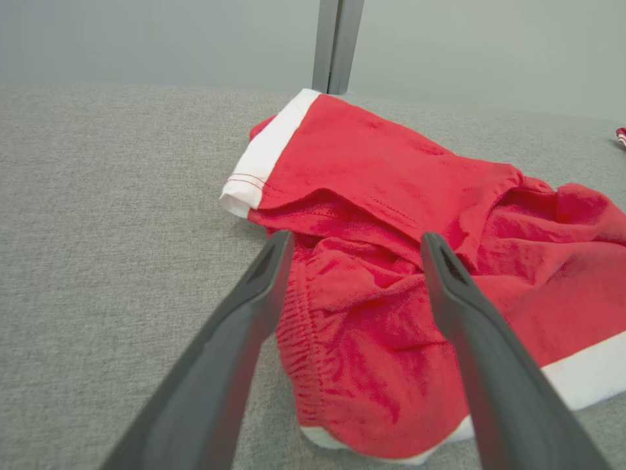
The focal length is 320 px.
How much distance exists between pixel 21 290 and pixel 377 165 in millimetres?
196

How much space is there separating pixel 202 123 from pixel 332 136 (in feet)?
0.393

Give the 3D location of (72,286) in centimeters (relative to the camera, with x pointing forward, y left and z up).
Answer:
(16.2, 11.5, -2.5)

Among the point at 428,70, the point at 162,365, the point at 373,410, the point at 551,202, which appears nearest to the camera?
the point at 373,410

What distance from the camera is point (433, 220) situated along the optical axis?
18.0cm

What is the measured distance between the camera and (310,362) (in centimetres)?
12.8

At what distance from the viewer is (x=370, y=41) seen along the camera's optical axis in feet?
1.921

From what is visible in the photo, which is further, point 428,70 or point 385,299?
point 428,70

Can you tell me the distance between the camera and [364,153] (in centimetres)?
21.0

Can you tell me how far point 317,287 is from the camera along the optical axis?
0.463 feet

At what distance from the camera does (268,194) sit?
6.74 inches

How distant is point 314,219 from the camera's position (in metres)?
0.171

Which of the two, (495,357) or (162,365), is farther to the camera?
(162,365)

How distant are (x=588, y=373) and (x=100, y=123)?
363 mm

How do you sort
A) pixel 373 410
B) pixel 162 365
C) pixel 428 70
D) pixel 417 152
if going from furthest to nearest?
pixel 428 70, pixel 417 152, pixel 162 365, pixel 373 410

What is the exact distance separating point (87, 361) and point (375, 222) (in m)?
0.144

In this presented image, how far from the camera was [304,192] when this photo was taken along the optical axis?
0.170 m

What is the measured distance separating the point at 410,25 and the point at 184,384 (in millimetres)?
698

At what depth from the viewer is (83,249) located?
0.176 metres

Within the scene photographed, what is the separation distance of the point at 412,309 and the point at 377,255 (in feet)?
0.119

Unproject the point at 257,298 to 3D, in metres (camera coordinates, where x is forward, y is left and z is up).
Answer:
(0.080, 0.013, -0.015)

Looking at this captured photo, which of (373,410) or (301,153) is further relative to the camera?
(301,153)

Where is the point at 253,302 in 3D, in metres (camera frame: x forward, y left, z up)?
(0.079, 0.014, -0.016)
